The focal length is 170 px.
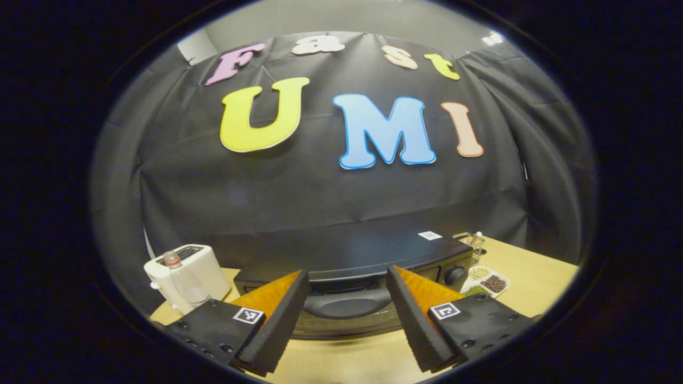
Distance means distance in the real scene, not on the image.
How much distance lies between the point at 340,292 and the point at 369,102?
63.9 centimetres

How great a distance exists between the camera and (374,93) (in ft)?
1.786

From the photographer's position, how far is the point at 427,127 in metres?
0.558

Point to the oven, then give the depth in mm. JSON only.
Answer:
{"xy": [352, 266], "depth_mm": 213}

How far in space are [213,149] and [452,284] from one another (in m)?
0.747

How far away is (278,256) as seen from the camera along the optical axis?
0.837 feet

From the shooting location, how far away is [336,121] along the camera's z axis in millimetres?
515

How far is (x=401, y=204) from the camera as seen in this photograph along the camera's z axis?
537 mm

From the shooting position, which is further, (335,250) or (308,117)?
(308,117)

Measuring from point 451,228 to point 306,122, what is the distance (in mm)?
695

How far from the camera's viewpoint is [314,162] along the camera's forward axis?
0.503 metres

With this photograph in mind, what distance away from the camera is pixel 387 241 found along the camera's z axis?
0.289 meters

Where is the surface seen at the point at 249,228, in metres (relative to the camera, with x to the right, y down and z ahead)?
(-0.289, 0.119, 0.477)

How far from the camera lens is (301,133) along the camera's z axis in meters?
0.499

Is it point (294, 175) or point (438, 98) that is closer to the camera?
point (294, 175)

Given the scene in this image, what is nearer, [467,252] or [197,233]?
[467,252]

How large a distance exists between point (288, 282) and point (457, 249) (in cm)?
24.1

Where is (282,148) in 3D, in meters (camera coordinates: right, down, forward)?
(-0.184, -0.164, 0.488)
